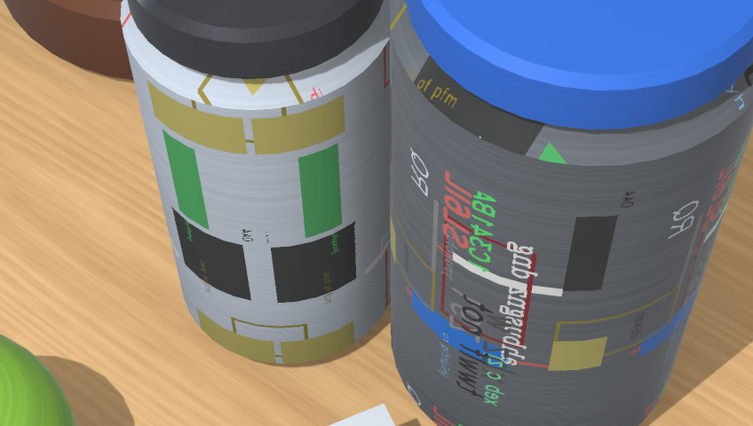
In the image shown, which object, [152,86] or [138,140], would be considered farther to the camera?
[138,140]

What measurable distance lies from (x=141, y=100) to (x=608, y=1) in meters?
0.113

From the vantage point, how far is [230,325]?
373 mm

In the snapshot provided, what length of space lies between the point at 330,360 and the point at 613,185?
14.3 centimetres

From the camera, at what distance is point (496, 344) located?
1.058ft

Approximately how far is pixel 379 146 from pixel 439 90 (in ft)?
0.198

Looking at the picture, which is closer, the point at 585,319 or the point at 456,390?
the point at 585,319

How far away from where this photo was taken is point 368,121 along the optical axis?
0.317m

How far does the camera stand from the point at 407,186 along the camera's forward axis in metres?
0.306

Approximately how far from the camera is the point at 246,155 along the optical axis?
308mm

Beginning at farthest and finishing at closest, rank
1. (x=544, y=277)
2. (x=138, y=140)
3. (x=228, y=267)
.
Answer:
(x=138, y=140)
(x=228, y=267)
(x=544, y=277)

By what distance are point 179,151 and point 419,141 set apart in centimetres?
6.1

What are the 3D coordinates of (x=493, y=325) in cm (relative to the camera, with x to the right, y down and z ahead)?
(2.6, 2.5, 31.6)

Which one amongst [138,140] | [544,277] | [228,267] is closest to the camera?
[544,277]

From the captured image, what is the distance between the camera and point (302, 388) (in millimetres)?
386

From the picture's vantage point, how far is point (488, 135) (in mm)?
266

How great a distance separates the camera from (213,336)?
38.6 centimetres

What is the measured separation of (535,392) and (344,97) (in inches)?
3.45

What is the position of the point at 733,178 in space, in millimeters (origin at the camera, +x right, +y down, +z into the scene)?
(75, -7, 298)

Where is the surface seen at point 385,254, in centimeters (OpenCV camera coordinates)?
(0.2, 1.1, 37.1)

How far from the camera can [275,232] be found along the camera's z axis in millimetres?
332

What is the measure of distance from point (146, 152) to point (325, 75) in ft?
0.488

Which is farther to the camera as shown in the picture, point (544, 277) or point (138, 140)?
point (138, 140)
